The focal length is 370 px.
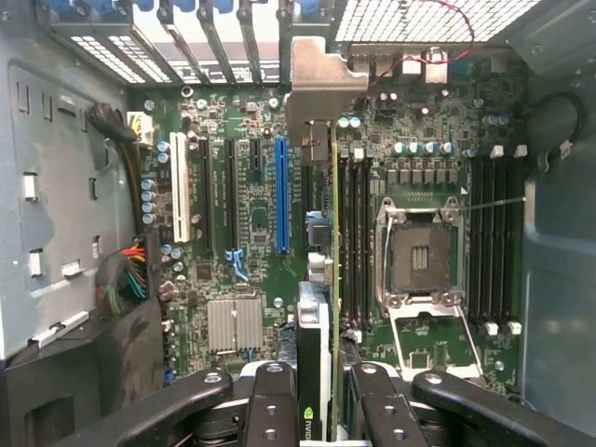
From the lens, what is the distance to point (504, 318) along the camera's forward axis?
1.024 ft

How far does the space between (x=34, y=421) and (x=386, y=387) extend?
17.5 centimetres

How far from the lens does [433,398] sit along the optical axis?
0.094 m

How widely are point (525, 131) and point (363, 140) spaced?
0.139 meters

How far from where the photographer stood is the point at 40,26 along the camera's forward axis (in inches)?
7.52

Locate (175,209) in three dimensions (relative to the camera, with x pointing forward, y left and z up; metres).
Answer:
(0.293, 0.097, 0.014)

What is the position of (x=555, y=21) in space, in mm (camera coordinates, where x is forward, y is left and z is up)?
(216, -154, 123)

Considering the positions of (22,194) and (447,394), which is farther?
(22,194)

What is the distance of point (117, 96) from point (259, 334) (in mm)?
222

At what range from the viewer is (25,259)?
0.178 m

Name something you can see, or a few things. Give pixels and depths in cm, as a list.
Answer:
- open processor socket (419,257): 31.5 cm
- gpu (314,345): 12.3 cm

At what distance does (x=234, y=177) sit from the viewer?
0.993ft

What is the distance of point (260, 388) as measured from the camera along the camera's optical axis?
0.095 meters

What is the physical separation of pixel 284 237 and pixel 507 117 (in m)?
0.214

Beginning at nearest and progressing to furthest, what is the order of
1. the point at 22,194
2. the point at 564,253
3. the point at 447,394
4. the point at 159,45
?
1. the point at 447,394
2. the point at 22,194
3. the point at 159,45
4. the point at 564,253

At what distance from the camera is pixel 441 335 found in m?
0.323

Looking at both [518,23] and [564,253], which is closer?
[518,23]

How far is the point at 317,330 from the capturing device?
0.406ft
